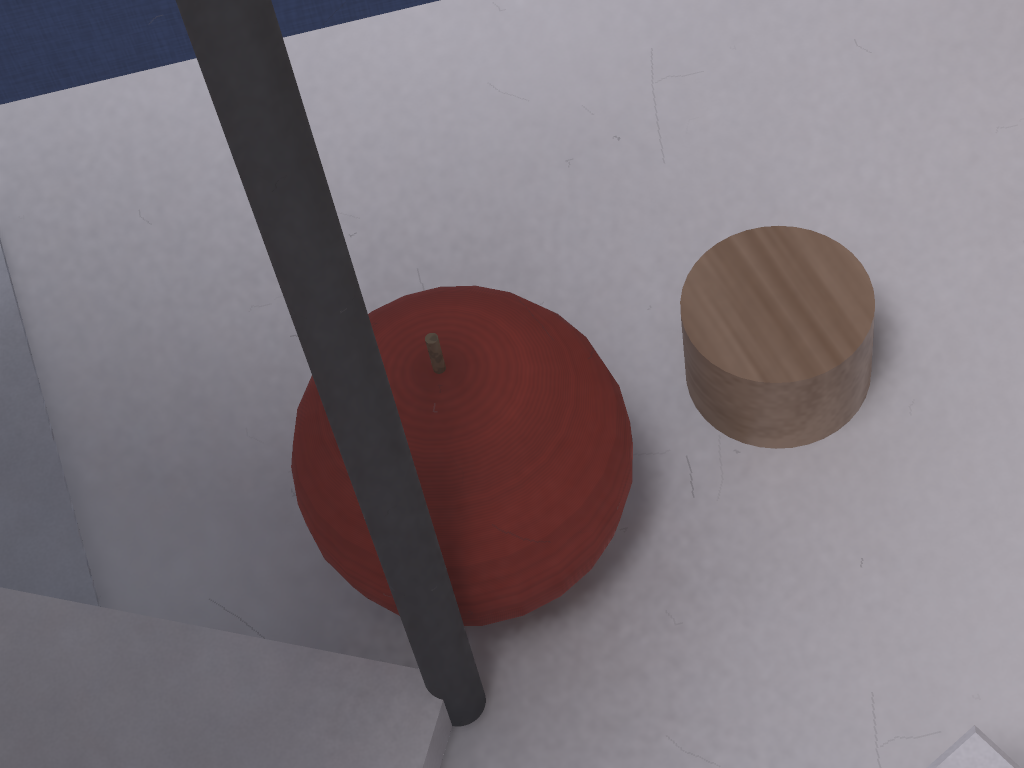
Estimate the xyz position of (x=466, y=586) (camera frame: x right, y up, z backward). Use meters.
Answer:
(-0.009, -0.039, -0.381)

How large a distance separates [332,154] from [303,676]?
5.95 inches

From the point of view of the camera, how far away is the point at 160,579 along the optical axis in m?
0.436

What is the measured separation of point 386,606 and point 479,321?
6.1cm

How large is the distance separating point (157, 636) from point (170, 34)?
1.907 ft

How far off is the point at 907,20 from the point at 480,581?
20.5 cm

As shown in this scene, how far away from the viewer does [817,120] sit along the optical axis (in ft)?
1.592

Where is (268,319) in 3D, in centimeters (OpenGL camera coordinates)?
(-5.8, 1.5, -47.2)

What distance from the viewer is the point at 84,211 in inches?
19.57

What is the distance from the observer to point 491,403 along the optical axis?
37.6 centimetres

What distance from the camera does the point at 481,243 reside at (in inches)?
18.76

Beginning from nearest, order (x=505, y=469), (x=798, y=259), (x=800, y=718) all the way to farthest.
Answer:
(x=505, y=469) < (x=800, y=718) < (x=798, y=259)

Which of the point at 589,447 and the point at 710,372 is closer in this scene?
the point at 589,447

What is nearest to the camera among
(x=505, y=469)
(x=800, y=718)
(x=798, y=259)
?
(x=505, y=469)

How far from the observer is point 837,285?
0.425m

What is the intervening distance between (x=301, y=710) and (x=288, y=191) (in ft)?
0.536

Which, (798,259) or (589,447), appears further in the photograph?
(798,259)

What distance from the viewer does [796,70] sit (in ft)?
1.623

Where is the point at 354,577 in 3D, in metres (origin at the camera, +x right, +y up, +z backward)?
(-0.031, -0.038, -0.392)

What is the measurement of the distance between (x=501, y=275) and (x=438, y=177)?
0.115 ft

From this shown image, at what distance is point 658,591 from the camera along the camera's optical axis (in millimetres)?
420

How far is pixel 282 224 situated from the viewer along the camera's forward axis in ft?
0.878
